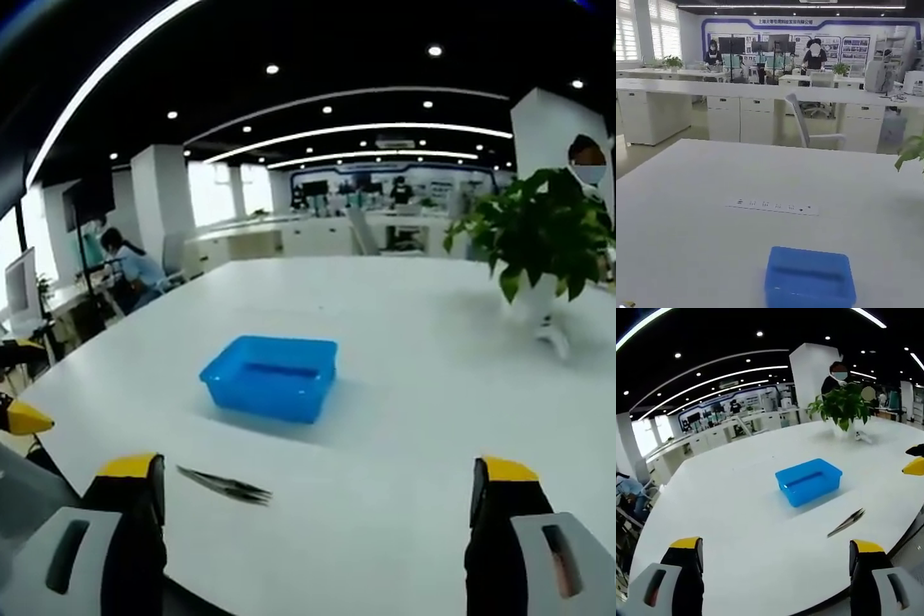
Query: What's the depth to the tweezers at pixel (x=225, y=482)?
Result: About 24.0 centimeters.
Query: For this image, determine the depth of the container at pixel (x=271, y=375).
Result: About 41.6 centimeters.
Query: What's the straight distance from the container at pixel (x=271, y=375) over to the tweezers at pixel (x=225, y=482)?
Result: About 19.7 centimeters.
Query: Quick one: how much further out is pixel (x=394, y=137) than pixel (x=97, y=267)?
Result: About 301.9 centimeters.
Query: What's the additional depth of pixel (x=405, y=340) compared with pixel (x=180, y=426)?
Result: About 14.9 centimeters.
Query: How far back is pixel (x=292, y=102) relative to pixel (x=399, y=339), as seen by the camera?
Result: About 254.7 centimeters.
